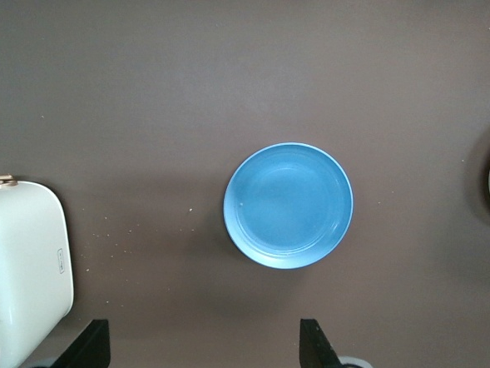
Prompt: The toaster should sit in the middle of the final image. Trimming is not allowed, only adding canvas: which side, right or left?
Response: left

Prompt: If this photo were cropped to just its right half, would most of the toaster survive the crop?
Response: no

